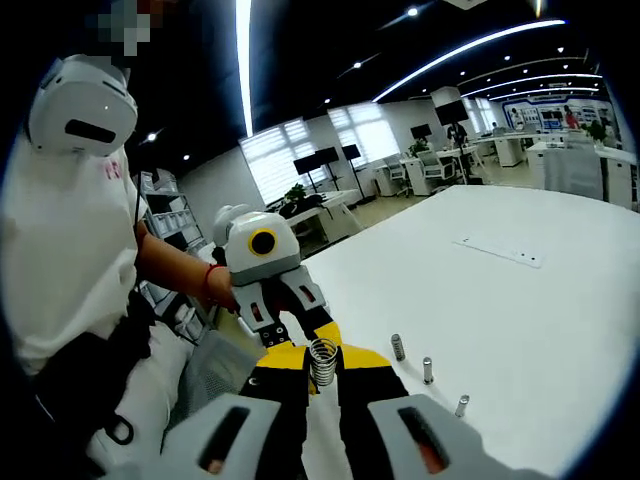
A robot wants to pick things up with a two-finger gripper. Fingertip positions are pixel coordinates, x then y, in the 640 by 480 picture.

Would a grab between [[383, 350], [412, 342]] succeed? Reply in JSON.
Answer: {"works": true}

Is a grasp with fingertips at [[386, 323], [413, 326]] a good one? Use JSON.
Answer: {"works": false, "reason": "misses"}

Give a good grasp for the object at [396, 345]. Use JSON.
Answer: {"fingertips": [[383, 356], [412, 341]]}

